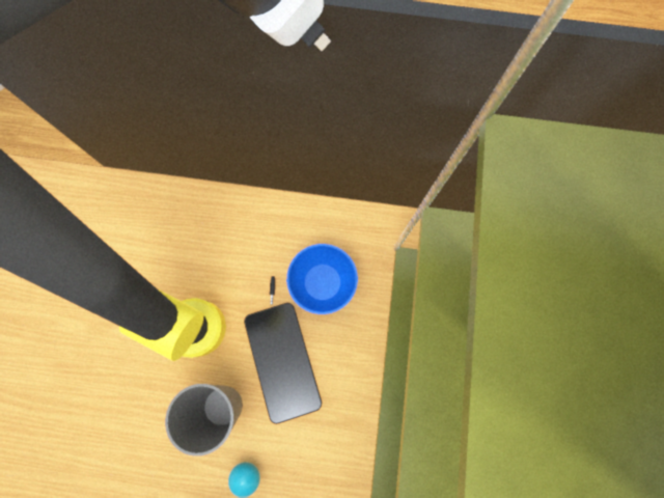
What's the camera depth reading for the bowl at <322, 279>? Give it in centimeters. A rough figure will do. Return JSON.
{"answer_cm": 61}
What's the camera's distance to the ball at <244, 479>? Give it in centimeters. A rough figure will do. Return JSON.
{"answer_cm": 52}
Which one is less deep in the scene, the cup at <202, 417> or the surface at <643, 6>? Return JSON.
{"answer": "cup at <202, 417>"}
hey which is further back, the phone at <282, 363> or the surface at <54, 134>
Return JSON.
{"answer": "surface at <54, 134>"}
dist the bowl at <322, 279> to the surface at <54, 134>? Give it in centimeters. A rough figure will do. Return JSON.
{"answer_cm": 119}
